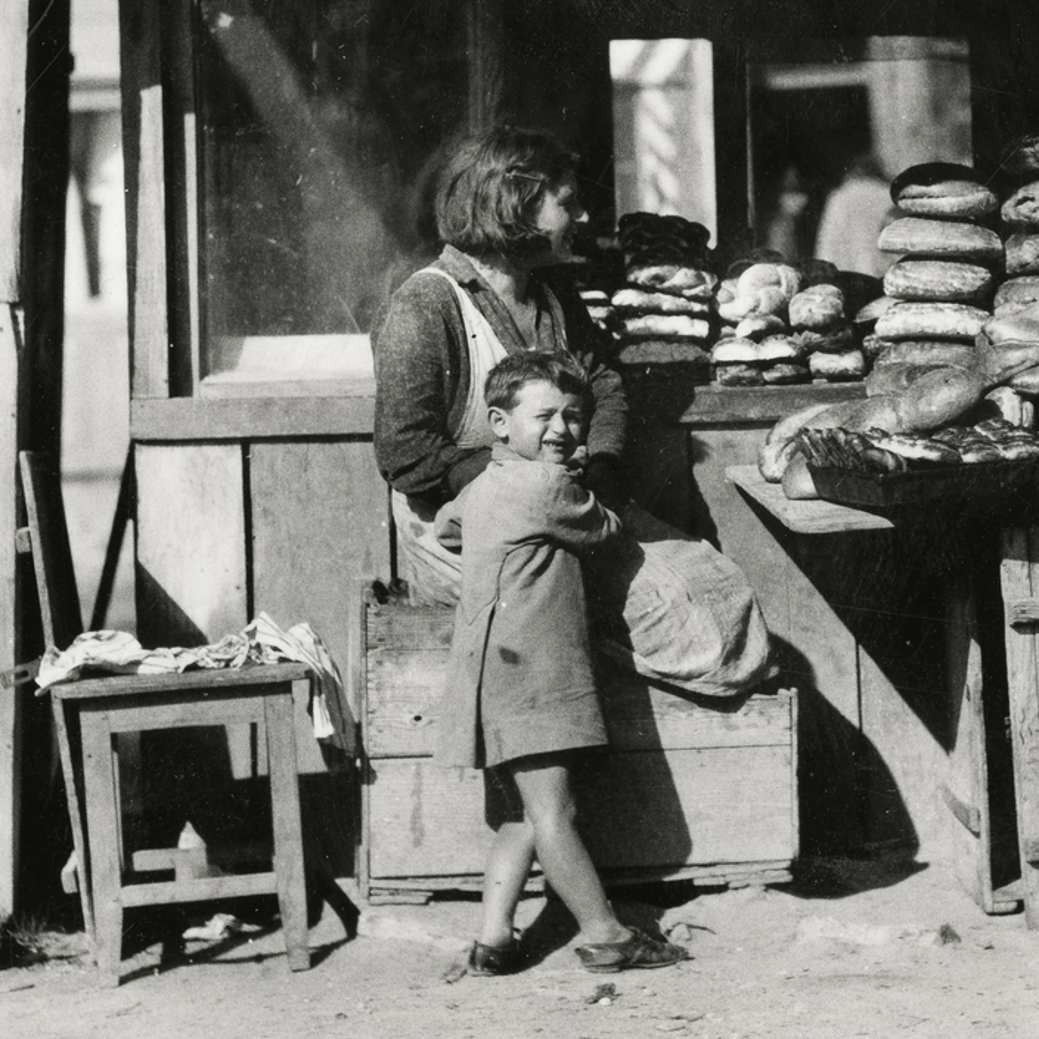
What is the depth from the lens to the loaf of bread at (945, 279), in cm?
660.9
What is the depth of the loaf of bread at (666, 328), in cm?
658.6
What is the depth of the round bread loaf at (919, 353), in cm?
652.0
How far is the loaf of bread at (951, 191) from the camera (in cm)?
671.5
